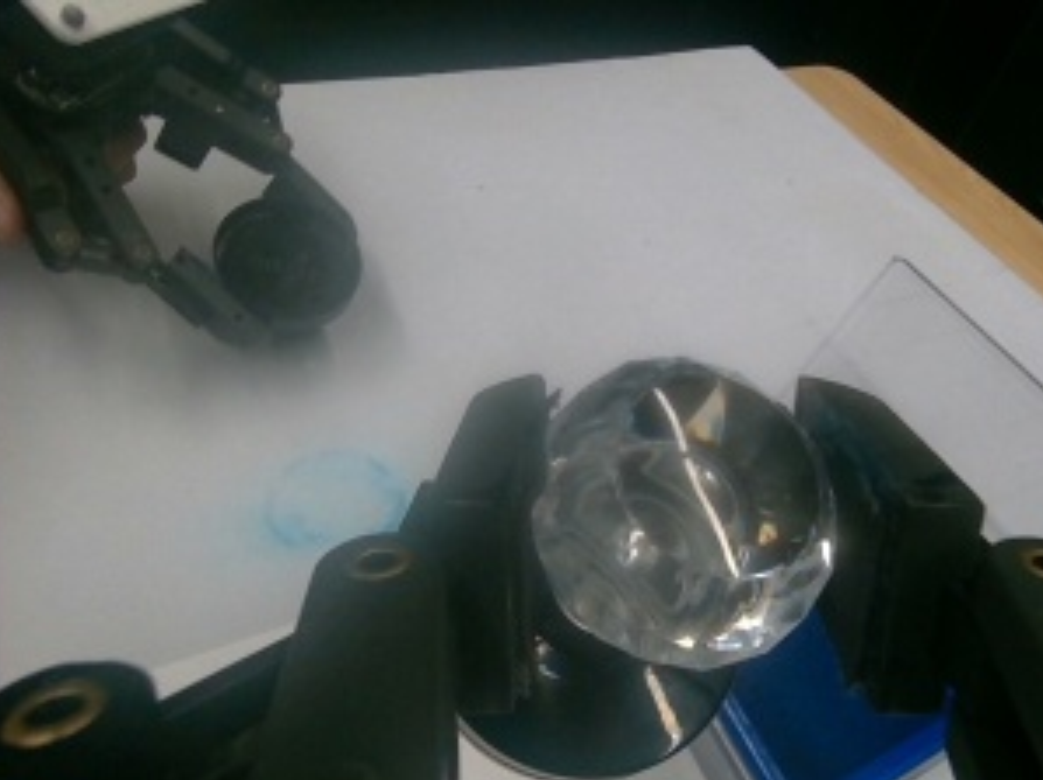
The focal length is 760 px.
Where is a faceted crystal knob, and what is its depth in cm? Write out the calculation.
Position in the image: (684, 515)
Edges: (682, 362), (682, 666)
Size in pixels = 666 - 362 = 304 px
True size ≈ 3.6 cm
Depth = focal length * true size / size in pixels = 760 * 3.6 / 304 = 9.0 cm
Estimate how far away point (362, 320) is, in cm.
33.6
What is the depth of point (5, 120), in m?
0.261
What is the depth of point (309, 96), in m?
0.447
